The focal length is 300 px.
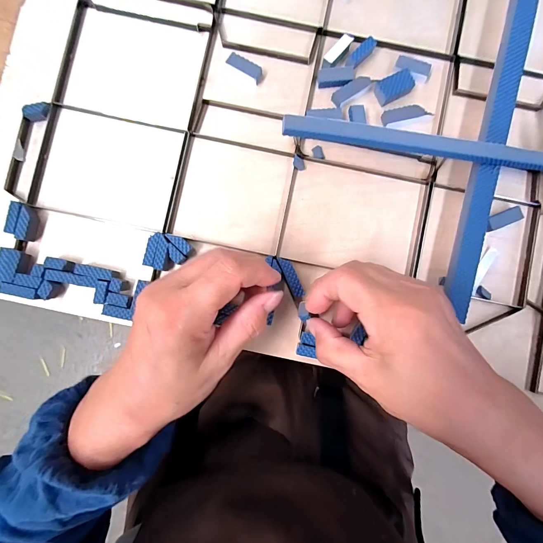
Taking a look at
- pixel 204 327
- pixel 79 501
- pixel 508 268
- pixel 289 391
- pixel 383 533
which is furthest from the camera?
pixel 289 391

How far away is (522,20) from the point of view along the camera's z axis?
24.8 centimetres

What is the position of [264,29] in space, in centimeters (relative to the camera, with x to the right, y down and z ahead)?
(-0.6, -21.2, 26.7)

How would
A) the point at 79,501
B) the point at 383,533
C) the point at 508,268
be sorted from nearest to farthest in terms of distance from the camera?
the point at 79,501
the point at 383,533
the point at 508,268

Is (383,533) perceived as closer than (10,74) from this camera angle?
Yes

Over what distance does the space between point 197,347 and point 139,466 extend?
0.361 ft

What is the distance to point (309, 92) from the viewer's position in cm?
26.0

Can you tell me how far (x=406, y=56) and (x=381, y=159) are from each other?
0.088 m

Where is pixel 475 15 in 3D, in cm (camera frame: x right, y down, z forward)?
(18.1, -22.7, 27.0)

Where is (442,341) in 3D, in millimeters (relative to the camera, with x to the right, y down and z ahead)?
(91, 38, 163)

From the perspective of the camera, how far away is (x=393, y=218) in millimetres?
253

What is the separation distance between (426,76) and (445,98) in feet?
0.081

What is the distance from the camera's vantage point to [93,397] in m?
0.205

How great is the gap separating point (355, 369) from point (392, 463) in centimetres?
29.4

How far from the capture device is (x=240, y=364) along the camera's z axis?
0.428 metres

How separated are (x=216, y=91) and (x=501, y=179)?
259mm

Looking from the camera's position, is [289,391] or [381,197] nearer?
[381,197]

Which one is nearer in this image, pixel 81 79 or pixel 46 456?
pixel 46 456

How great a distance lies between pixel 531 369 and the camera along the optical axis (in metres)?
0.250

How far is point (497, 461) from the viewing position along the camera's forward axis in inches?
6.43

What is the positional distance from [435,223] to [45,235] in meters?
0.328

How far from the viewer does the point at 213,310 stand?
0.168 metres

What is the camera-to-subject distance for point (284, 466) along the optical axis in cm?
30.3
